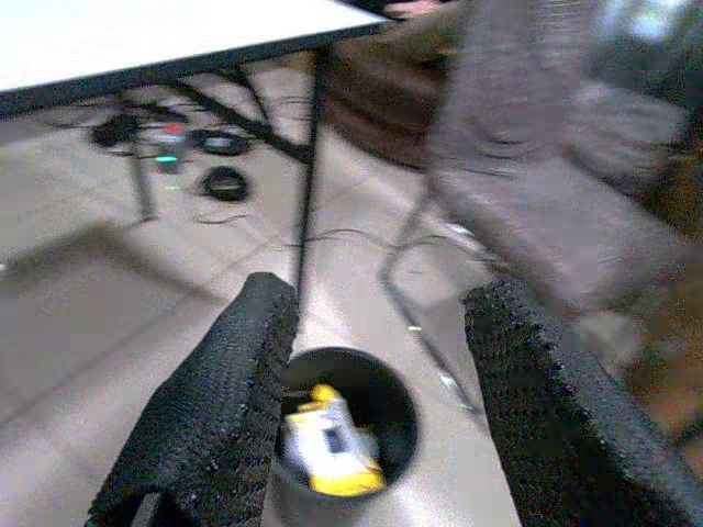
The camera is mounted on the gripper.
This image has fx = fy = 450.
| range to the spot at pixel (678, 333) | 909 mm |
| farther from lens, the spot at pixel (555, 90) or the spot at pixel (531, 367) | The spot at pixel (555, 90) |
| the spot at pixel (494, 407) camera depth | 89 mm |
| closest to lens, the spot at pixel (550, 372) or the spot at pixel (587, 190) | The spot at pixel (550, 372) |
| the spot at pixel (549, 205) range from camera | 873 mm |
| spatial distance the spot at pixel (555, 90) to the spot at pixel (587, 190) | 222 mm |
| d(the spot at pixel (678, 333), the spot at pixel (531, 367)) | 1059 mm |
